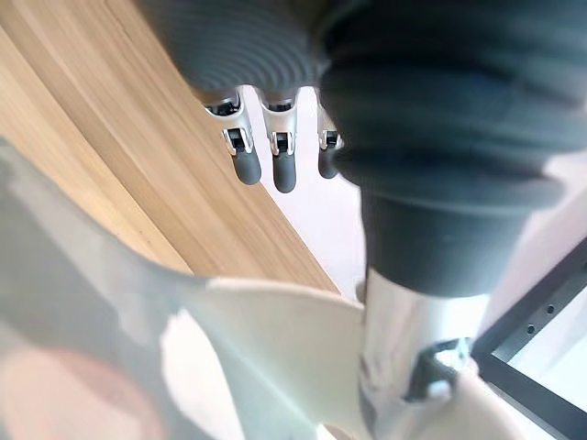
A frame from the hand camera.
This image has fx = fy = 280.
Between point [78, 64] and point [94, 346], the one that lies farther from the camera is point [78, 64].
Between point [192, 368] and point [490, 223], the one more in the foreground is point [490, 223].
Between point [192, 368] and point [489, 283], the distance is 104 millimeters.
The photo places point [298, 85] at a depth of 74 millimeters.
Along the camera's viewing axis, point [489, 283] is 67 millimeters out.
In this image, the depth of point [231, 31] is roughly 56 millimeters.
